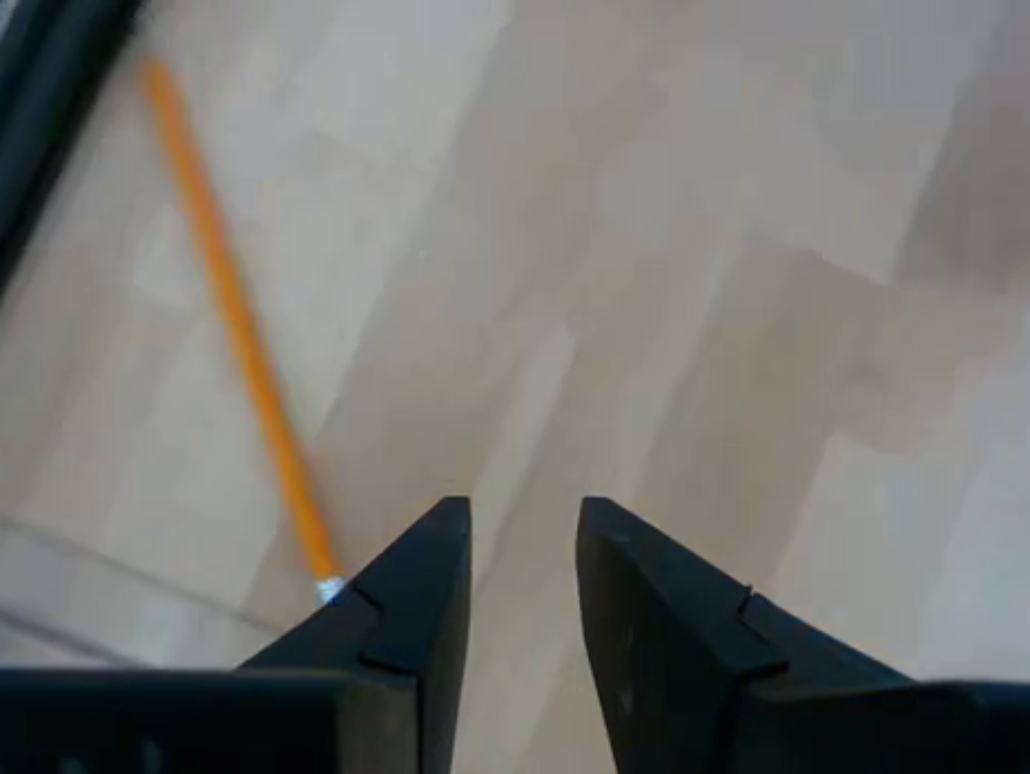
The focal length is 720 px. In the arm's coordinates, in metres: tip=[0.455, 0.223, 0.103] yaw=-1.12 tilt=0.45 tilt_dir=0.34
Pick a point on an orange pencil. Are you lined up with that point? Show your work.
Orange pencil: pixel (244, 335)
Going straight down, the gripper lands at: (478, 508)
Gap right in the image ≈ -0.068 m
Gap up in the image ≈ 0.051 m
Image right, in the arm's axes = (cos(yaw), sin(yaw)) = (cos(-1.12), sin(-1.12)) = (0.436, -0.900)
Image up, in the arm's axes = (-sin(yaw), cos(yaw)) = (0.900, 0.436)
Move = gap right * image right + gap up * image up = -0.068 * (0.436, -0.900) + 0.051 * (0.900, 0.436) = (0.016, 0.083) m
Goal = tip + move = (0.455, 0.223) + (0.016, 0.083) = (0.471, 0.306) m
Distance to move = sqrt(0.016^2 + 0.083^2) = 0.085 m
Lined up (within 0.02 m)? 0.085 >= 0.02, so no
